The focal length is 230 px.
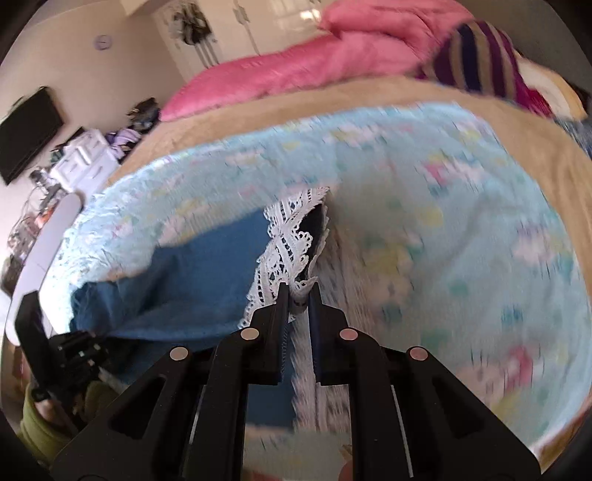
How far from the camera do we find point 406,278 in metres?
0.197

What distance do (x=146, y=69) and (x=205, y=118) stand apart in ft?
8.086

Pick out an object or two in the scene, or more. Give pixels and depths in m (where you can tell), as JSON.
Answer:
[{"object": "pink duvet", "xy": [296, 70], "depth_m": 0.653}, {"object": "green sleeve", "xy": [40, 425]}, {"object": "striped cushion", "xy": [477, 55]}]

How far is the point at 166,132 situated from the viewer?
96.3 cm

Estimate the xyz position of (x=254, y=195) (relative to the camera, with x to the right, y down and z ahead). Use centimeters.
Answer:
(-6.4, -6.4, 35.4)

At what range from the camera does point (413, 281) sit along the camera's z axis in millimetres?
192

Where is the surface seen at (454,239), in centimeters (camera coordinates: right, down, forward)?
(17.2, 0.3, 20.2)

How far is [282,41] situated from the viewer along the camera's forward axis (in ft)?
5.908

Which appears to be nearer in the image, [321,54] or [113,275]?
[113,275]

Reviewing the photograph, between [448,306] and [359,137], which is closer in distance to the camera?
[448,306]

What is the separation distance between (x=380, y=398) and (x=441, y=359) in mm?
144

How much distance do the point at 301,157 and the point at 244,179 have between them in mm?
110

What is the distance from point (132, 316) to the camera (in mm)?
242

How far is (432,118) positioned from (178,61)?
3.733 meters

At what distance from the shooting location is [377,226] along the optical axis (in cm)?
24.5

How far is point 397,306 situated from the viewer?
18.3cm

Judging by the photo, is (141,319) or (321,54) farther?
(321,54)

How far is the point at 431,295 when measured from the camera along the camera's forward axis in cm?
17.7
